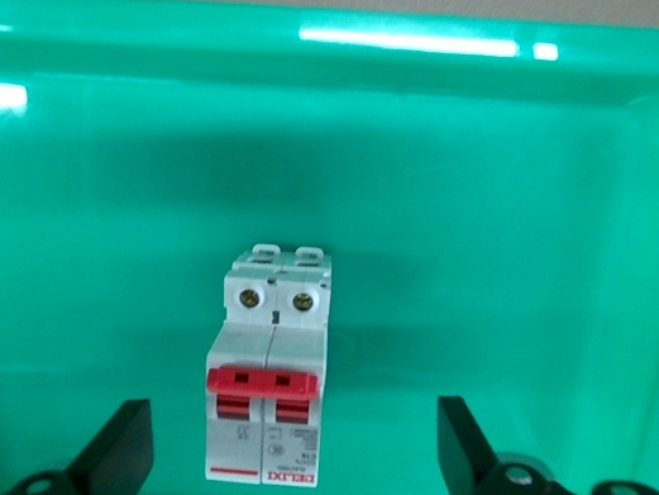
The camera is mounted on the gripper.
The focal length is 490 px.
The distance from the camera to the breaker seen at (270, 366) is 14.7 centimetres.
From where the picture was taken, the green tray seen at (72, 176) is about 19.6 centimetres away.
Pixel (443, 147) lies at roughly 19.0 centimetres from the camera.
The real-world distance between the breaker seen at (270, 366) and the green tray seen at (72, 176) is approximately 11.8 centimetres.
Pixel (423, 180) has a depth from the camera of 19.3 centimetres.
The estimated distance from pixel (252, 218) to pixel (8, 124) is 10.4 centimetres.
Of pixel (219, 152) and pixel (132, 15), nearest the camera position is pixel (132, 15).
